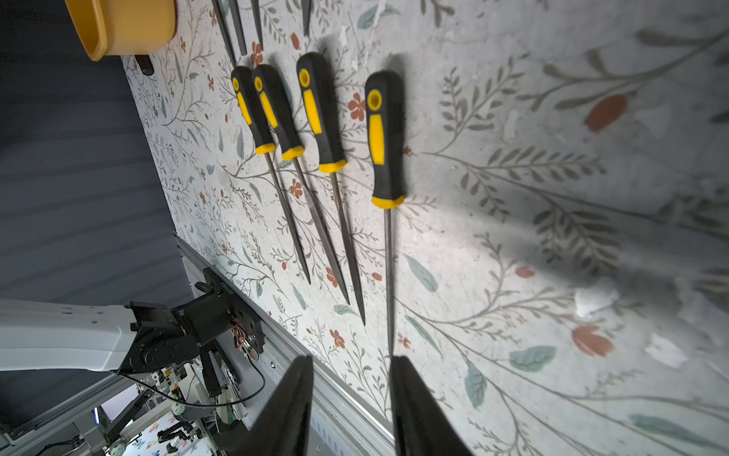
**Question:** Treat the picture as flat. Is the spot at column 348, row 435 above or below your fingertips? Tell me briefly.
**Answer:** The spot at column 348, row 435 appears below the fingertips in the picture.

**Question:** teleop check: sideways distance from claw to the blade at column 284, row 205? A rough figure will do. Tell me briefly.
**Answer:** 6 cm to the left, more or less.

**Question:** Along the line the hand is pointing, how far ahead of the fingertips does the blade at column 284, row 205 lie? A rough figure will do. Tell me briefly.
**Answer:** Estimated 14 cm.

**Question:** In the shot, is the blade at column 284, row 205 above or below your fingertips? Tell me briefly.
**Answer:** In the shot, the blade at column 284, row 205 is above the fingertips.

